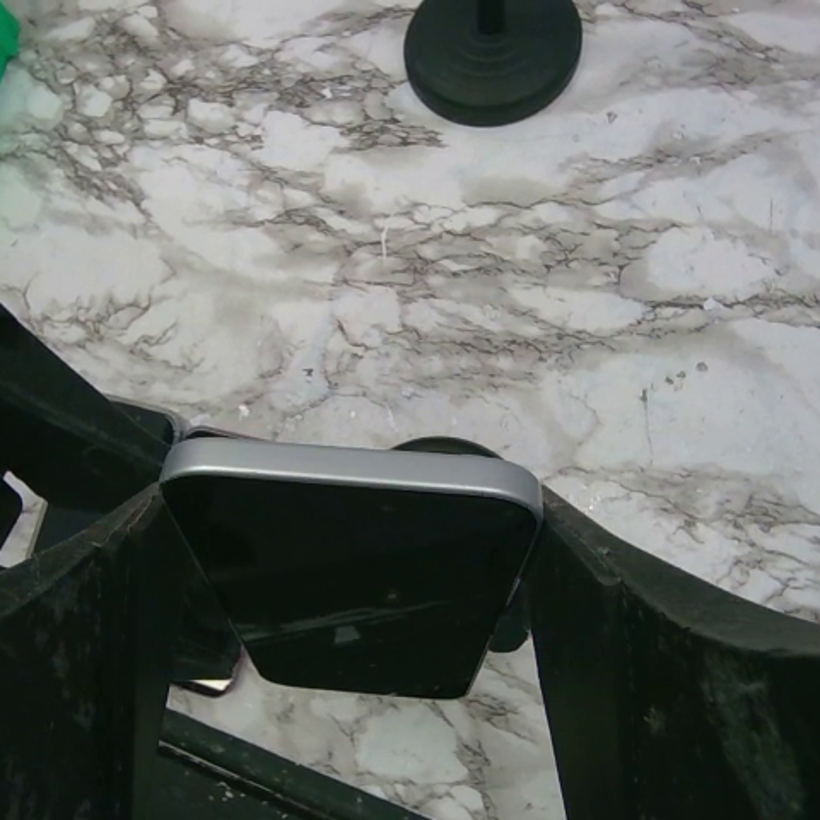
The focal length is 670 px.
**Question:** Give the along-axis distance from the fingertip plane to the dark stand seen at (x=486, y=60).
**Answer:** Approximately 35.3 centimetres.

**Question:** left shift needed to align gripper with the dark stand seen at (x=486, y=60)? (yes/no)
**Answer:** No.

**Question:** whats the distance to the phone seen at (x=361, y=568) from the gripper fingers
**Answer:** Approximately 1.6 centimetres.

